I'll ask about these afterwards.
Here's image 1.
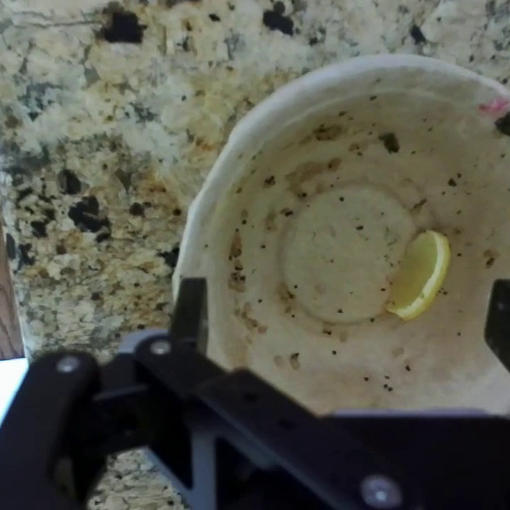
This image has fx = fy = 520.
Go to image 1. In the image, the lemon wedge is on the right.
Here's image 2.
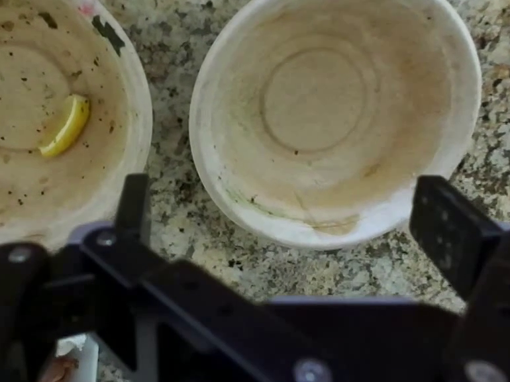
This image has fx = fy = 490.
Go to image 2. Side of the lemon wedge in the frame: left.
